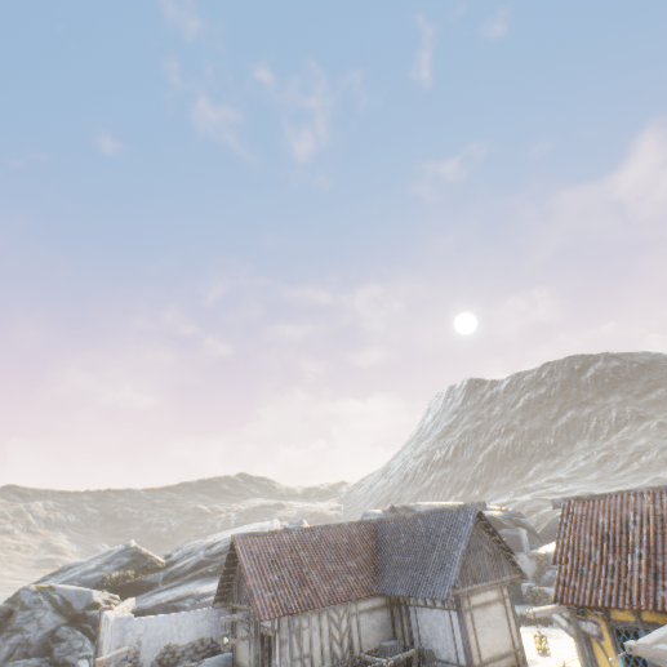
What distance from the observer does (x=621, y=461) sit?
6620 centimetres

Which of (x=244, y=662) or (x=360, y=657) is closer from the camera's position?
(x=360, y=657)

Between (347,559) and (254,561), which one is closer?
(254,561)

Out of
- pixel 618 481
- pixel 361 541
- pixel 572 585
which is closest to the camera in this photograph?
pixel 572 585

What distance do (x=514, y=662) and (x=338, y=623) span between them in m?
6.86

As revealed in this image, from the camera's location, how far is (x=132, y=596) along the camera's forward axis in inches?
1181

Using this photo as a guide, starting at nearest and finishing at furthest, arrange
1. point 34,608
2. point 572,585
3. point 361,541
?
point 572,585 < point 361,541 < point 34,608

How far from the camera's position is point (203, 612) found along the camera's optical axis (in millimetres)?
19153

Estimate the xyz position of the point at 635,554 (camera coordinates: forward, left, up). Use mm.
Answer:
(10966, -8603, -6346)

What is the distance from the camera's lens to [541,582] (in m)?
24.6

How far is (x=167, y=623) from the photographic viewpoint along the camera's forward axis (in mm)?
18489

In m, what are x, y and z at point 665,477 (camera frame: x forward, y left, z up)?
(51.70, -44.09, -19.53)

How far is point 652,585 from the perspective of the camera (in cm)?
1014

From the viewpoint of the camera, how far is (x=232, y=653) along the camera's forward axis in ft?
60.1

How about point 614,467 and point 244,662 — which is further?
point 614,467

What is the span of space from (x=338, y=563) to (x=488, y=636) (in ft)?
22.1

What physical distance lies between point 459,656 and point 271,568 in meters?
7.98

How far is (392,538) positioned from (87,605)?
65.4 ft

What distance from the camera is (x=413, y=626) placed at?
16273 millimetres

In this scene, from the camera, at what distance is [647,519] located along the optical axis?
11468mm

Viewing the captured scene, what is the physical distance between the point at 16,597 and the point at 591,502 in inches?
1284

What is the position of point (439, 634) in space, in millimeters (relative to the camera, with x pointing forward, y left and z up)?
(15117, -4149, -11802)

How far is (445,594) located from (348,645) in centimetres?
492
